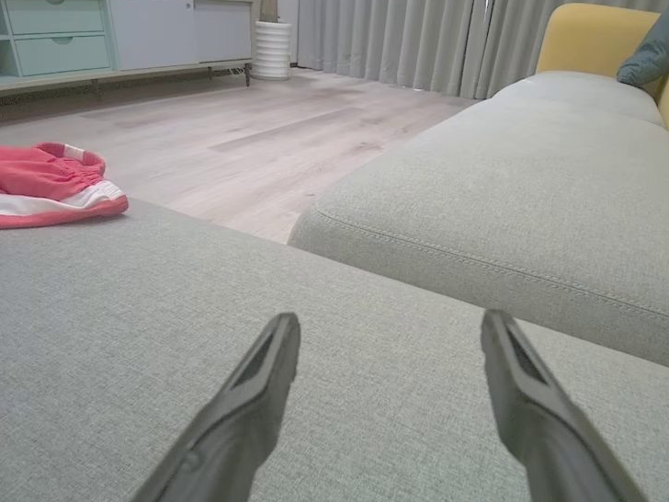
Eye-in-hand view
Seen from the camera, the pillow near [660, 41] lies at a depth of 70.0 in.
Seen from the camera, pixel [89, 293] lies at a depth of 11.8 in.
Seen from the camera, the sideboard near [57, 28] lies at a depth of 80.3 in.
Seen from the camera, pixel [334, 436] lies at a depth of 7.8 in.
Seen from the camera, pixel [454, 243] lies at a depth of 19.1 in.
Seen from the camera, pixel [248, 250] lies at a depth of 15.1 in.
